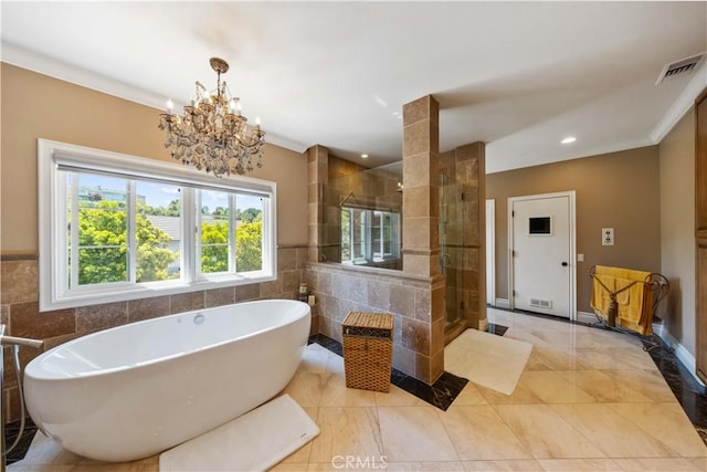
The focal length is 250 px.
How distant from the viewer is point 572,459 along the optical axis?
4.50 feet

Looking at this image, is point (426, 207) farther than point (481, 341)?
No

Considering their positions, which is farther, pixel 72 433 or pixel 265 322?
pixel 265 322

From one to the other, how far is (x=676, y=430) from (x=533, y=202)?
293 cm

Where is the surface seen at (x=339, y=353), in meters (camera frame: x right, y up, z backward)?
(-0.15, -1.26, -2.64)

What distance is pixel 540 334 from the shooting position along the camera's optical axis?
305 centimetres

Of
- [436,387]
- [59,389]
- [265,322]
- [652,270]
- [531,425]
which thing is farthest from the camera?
[652,270]

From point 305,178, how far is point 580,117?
9.89ft

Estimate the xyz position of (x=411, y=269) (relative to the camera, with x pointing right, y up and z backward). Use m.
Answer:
(0.51, -0.29, -2.16)

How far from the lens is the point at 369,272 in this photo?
8.16ft

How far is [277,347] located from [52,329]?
61.7 inches

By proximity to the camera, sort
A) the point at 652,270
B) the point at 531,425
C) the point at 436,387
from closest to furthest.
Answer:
the point at 531,425 → the point at 436,387 → the point at 652,270

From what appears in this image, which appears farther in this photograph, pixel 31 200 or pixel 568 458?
pixel 31 200

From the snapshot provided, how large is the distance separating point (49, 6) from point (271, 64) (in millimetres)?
1097

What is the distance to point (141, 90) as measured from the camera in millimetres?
1991

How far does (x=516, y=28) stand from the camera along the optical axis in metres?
1.38

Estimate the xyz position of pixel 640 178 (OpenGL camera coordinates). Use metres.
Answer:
(3.59, 0.72, -3.07)

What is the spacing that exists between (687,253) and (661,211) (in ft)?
3.19

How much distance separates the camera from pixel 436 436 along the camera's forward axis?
1.55 m

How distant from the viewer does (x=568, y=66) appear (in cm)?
169

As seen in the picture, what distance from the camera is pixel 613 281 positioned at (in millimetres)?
2904

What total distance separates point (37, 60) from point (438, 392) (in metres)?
3.69

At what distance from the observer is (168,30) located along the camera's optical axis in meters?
1.41
